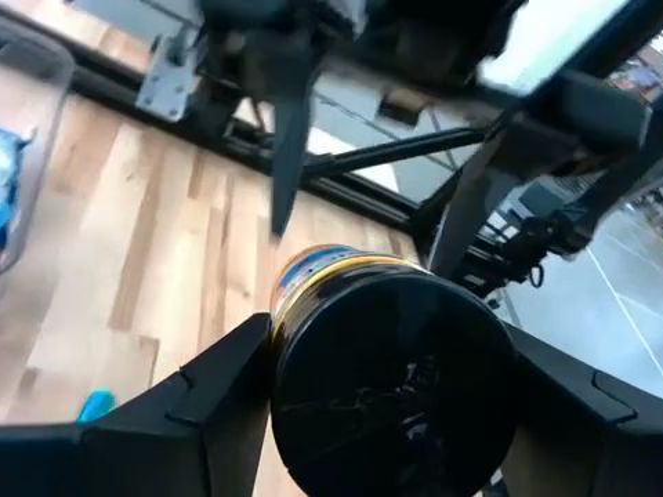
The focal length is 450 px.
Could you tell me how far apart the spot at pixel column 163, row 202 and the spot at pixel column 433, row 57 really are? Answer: 37.1 centimetres
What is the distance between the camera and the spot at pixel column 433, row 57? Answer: 18.2 centimetres
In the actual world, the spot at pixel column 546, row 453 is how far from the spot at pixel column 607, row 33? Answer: 60.1 centimetres
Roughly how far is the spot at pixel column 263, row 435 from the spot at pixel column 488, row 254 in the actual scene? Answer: 77.8 centimetres
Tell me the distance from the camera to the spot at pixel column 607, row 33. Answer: 51.7 centimetres
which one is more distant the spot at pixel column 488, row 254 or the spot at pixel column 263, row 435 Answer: the spot at pixel column 488, row 254
